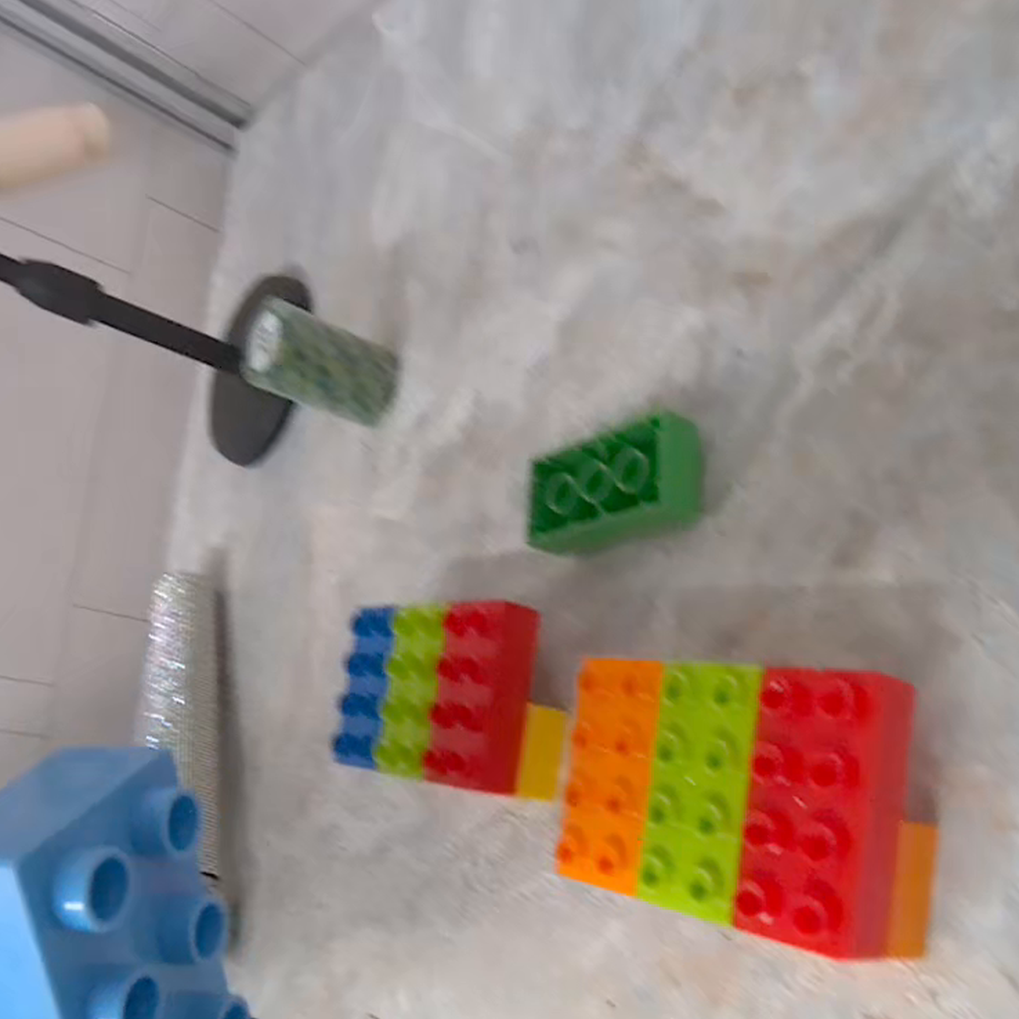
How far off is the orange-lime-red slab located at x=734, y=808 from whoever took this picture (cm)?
25 centimetres

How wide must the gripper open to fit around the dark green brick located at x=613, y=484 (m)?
0.04 metres

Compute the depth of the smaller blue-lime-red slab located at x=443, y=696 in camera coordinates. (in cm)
36 centimetres

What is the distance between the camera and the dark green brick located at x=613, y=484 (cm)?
33 centimetres

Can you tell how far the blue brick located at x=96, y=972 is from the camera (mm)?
130 millimetres

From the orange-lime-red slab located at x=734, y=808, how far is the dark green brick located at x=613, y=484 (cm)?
13 centimetres

